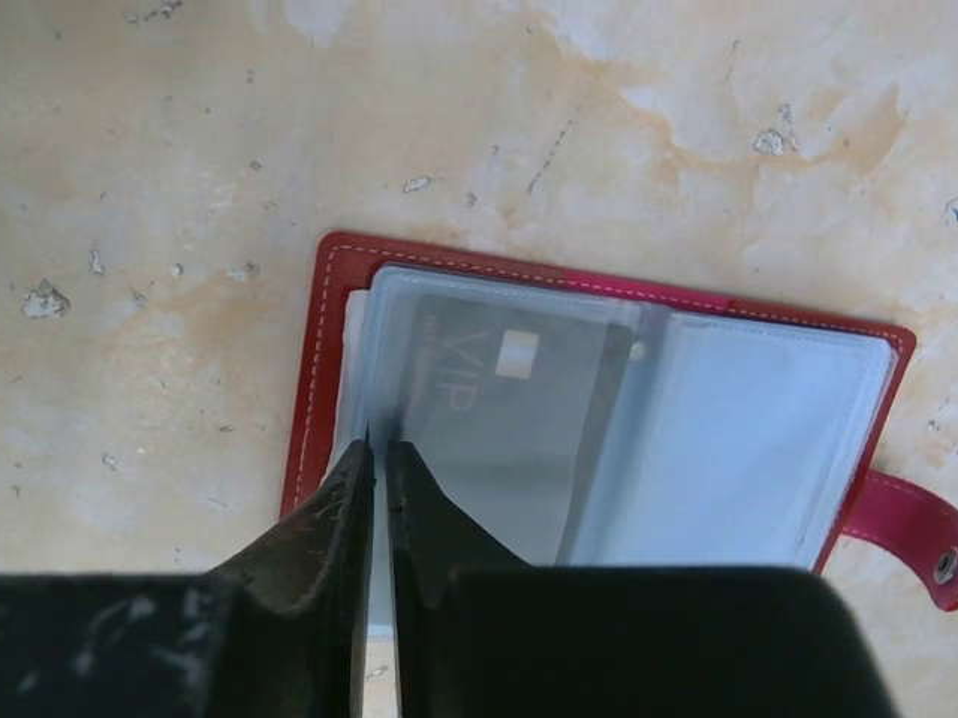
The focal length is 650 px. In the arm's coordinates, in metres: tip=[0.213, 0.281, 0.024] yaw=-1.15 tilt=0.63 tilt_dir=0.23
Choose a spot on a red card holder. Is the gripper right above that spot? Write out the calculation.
Red card holder: at (895, 515)
Where the gripper would land: (377, 435)
Error right in the image: about 0.153 m
Error up in the image: about -0.031 m
Image right, in the arm's axes = (cos(yaw), sin(yaw)) = (cos(-1.15), sin(-1.15)) = (0.408, -0.913)
Image up, in the arm's axes = (-sin(yaw), cos(yaw)) = (0.913, 0.408)
Move = error right * image right + error up * image up = 0.153 * (0.408, -0.913) + (-0.031) * (0.913, 0.408) = (0.034, -0.152) m
New position = tip + move = (0.213, 0.281) + (0.034, -0.152) = (0.247, 0.129) m
Length of the move = sqrt(0.034^2 + (-0.152)^2) = 0.156 m
Lined up (within 0.02 m)? 0.156 >= 0.02, so no
